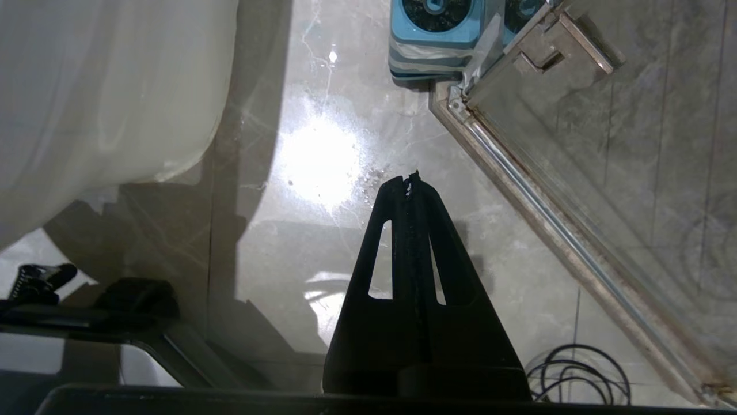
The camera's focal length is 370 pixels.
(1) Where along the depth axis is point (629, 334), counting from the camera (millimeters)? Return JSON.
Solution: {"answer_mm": 536}
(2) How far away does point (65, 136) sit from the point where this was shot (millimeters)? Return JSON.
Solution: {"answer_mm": 239}
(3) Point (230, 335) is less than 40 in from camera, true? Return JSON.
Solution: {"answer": true}
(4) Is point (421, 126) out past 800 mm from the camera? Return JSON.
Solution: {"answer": false}
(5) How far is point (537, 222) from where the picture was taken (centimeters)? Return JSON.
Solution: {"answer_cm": 52.5}
